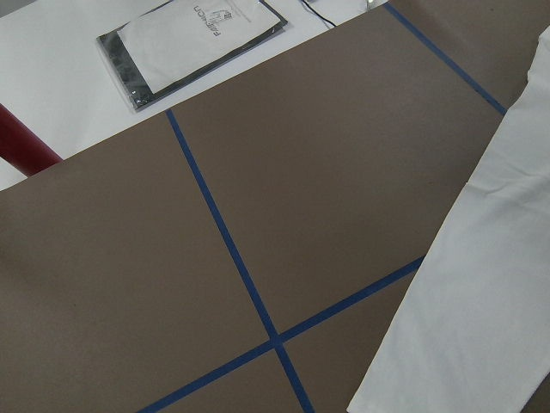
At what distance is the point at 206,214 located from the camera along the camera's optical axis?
20.97 inches

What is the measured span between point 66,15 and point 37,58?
14.8cm

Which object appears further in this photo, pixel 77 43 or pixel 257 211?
pixel 77 43

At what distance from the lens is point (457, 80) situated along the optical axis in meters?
0.57

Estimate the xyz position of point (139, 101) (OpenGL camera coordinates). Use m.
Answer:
(-0.272, 0.216, -0.802)

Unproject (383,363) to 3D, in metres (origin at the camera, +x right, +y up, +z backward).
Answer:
(0.112, -0.161, -0.415)

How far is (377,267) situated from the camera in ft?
1.52

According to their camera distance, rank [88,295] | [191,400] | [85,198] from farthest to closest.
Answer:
[85,198], [88,295], [191,400]

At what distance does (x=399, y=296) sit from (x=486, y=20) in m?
0.46

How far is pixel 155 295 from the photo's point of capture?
491 millimetres

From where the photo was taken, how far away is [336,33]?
0.65 m

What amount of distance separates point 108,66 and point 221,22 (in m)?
0.26

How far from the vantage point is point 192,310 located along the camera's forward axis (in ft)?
1.56

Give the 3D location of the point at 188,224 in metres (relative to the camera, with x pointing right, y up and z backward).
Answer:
(-0.115, -0.021, -0.529)

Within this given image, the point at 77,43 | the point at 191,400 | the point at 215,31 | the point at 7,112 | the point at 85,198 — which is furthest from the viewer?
the point at 77,43

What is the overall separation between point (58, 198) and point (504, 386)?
0.61 meters

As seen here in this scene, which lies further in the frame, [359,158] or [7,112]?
[7,112]

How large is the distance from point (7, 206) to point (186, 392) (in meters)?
0.40

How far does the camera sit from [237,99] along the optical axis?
618 mm

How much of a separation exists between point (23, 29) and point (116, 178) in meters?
0.69

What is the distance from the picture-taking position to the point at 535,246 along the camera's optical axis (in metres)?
0.44

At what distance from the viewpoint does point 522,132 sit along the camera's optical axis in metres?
0.51
